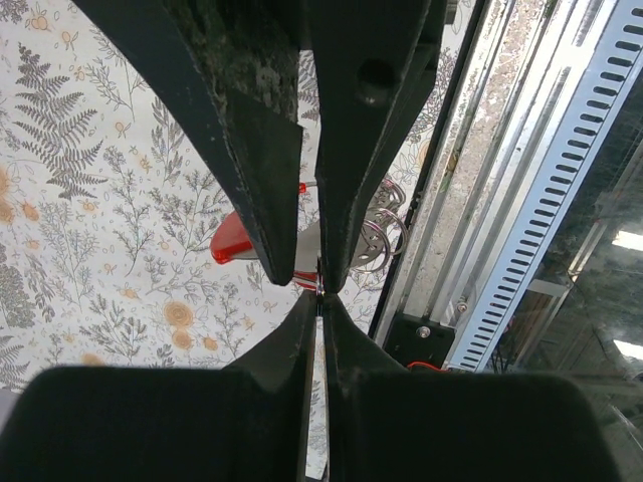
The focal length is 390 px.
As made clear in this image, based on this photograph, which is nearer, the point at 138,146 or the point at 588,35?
the point at 588,35

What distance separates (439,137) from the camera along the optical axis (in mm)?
357

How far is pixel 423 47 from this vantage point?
103mm

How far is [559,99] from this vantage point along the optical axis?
32.3 centimetres

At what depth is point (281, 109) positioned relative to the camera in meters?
0.11

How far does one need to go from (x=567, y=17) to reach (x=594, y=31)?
0.02m

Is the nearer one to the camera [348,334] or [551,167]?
[348,334]

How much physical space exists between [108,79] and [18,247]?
0.858ft

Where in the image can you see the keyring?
(377, 236)

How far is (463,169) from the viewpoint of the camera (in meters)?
0.36

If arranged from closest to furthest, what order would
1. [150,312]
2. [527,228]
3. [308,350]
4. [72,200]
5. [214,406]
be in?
[214,406], [308,350], [527,228], [72,200], [150,312]

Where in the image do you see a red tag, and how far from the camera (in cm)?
(236, 241), 17.6 cm

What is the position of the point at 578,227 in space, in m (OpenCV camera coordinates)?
(0.240, -0.018, 0.366)

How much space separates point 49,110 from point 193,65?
1.411 feet

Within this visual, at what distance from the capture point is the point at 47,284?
1.649 feet

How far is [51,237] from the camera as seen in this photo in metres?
0.47

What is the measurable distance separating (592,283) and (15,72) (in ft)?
2.01

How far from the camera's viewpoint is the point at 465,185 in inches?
14.40

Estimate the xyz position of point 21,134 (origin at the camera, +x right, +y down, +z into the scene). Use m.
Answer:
(-0.324, -0.120, 0.414)
